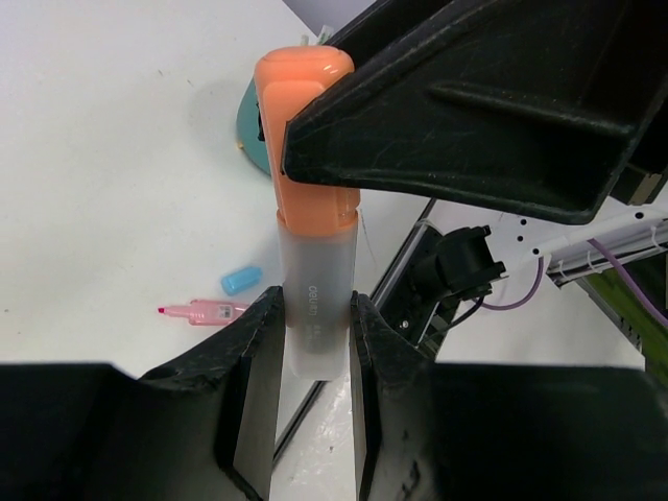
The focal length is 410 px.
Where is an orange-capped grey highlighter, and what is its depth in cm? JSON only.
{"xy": [316, 216], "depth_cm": 11.1}
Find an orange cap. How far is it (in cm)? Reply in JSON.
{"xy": [293, 75], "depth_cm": 9.1}
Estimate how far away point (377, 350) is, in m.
0.09
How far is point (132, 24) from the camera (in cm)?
52.3
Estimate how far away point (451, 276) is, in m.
0.52
